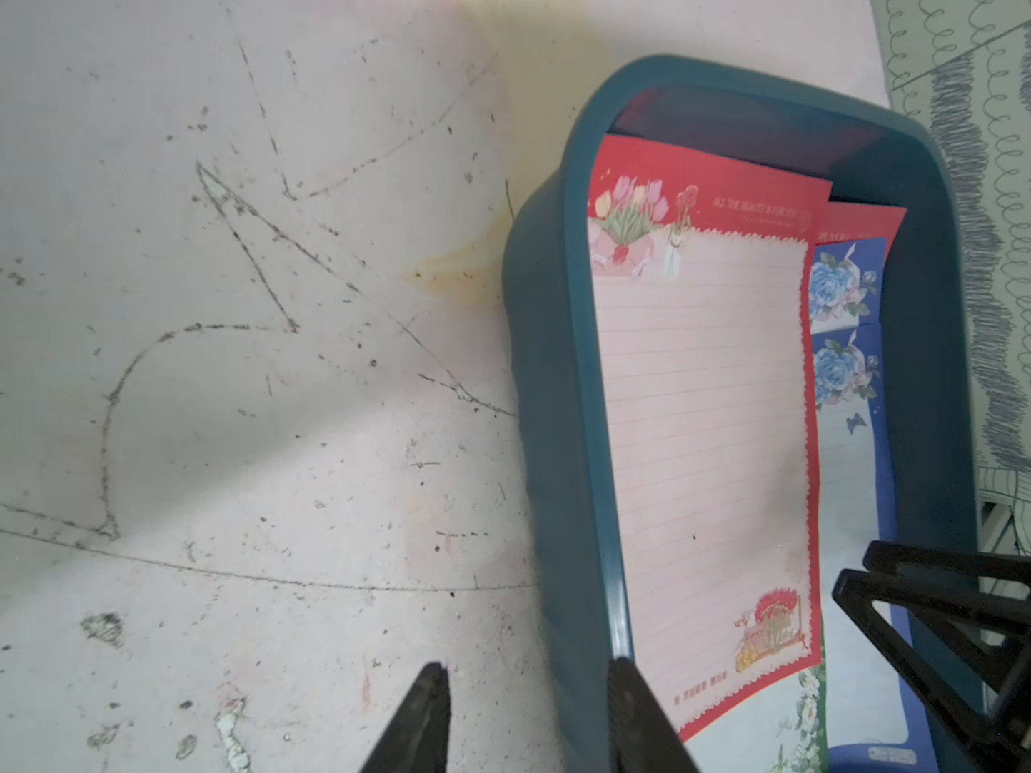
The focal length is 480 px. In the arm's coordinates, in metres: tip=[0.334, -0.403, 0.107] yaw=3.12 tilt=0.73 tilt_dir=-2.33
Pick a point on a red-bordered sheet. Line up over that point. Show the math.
Red-bordered sheet: at (702, 227)
Spot straight below the gripper: (401, 579)
Offset right in the picture ≈ 0.122 m
Offset up in the picture ≈ 0.134 m
Picture right, in the arm's axes = (cos(yaw), sin(yaw)) = (cos(3.12), sin(3.12)) = (-1.000, 0.022)
Picture up, in the arm's axes = (-sin(yaw), cos(yaw)) = (-0.022, -1.000)
Move = offset right * picture right + offset up * picture up = 0.122 * (-1.000, 0.022) + 0.134 * (-0.022, -1.000) = (-0.125, -0.131) m
New position = tip + move = (0.334, -0.403) + (-0.125, -0.131) = (0.209, -0.534) m
Length of the move = sqrt((-0.125)^2 + (-0.131)^2) = 0.181 m
Lined up before moving (within 0.02 m)? 0.181 >= 0.02, so no
